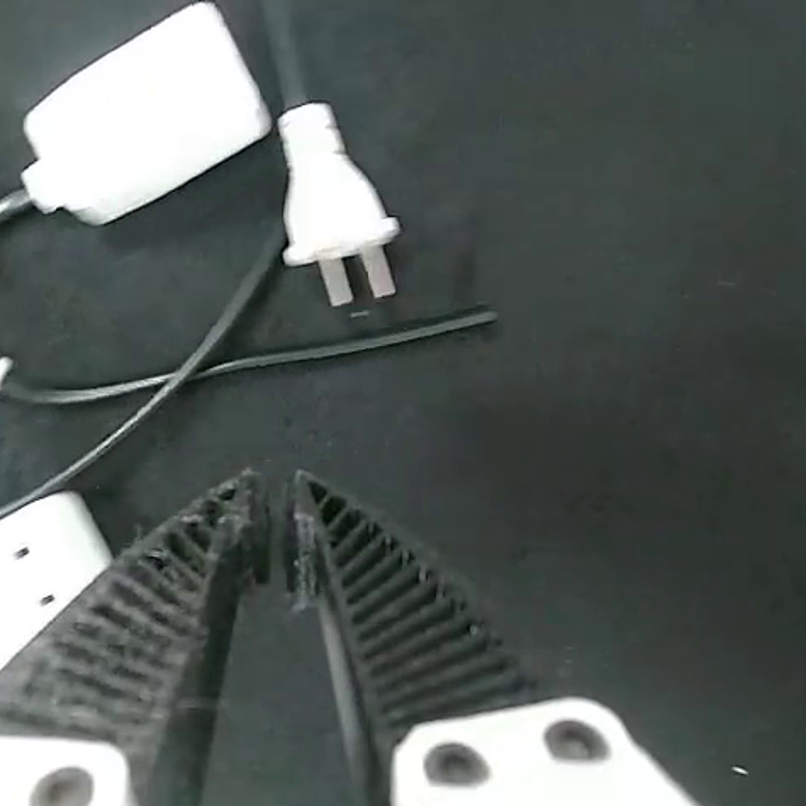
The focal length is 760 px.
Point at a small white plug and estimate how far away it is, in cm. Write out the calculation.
Pixel: (335, 216)
Opposite edges: (286, 206), (381, 201)
Apparent span = sqrt((381 - 286)**2 + (206 - 201)**2) = 95 px
Actual span ~ 2.4 cm
Depth = focal length * actual span / apparent span = 760 * 2.4 / 95 = 19.2 cm
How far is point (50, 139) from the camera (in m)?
0.189
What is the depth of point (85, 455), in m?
0.197
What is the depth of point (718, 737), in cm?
19.8
